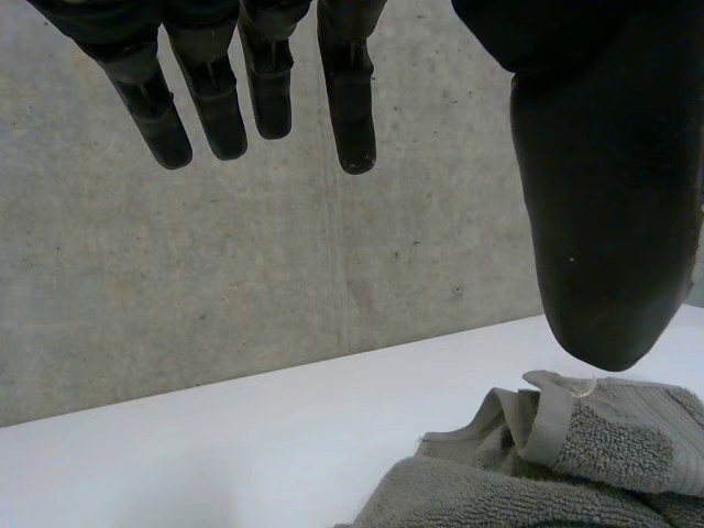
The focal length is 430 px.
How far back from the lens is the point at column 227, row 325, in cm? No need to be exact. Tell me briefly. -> 63 cm from the camera.
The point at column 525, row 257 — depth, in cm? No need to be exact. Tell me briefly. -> The camera is 80 cm from the point at column 525, row 257.
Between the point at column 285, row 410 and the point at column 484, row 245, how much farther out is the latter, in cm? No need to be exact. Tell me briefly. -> 20 cm more distance.
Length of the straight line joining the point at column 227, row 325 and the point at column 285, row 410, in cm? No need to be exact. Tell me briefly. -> Roughly 15 cm in a straight line.
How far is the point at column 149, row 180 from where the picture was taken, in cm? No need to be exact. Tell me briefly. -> Its depth is about 56 cm.
